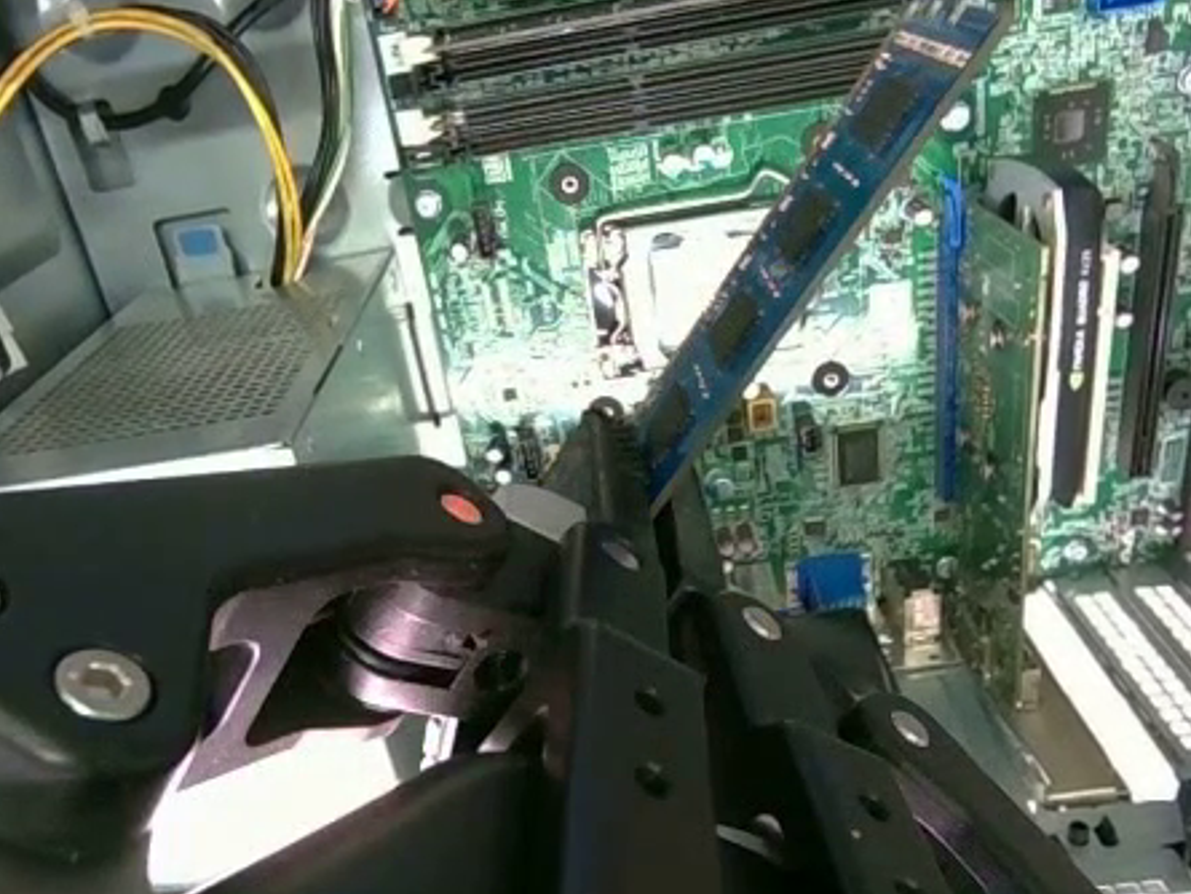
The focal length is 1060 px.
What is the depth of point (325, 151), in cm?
30.6
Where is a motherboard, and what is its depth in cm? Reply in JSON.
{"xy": [962, 432], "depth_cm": 33.2}
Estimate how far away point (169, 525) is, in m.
0.09
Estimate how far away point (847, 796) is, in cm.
9.4
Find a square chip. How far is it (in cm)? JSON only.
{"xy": [1069, 135], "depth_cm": 30.7}
